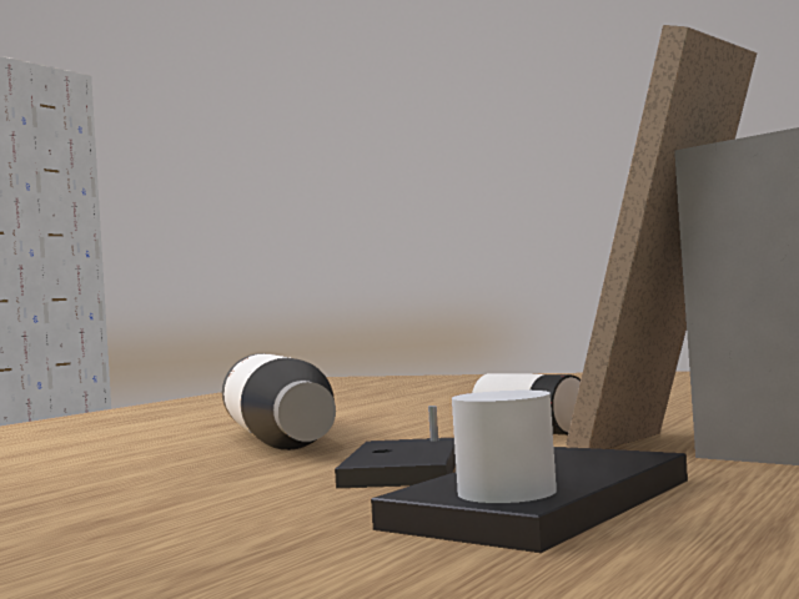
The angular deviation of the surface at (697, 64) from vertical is 19 deg.
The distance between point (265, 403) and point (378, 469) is 11.8 centimetres.
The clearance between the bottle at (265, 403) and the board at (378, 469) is 1.9 centimetres.
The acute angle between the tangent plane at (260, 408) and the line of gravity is 2 deg.
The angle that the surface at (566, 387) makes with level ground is 89 deg.
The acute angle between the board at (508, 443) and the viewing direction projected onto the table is 39 deg.
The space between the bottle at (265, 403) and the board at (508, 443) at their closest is 11.6 centimetres.
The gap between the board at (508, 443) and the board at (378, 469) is 2.2 centimetres.
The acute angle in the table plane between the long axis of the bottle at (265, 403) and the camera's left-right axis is 72 deg.
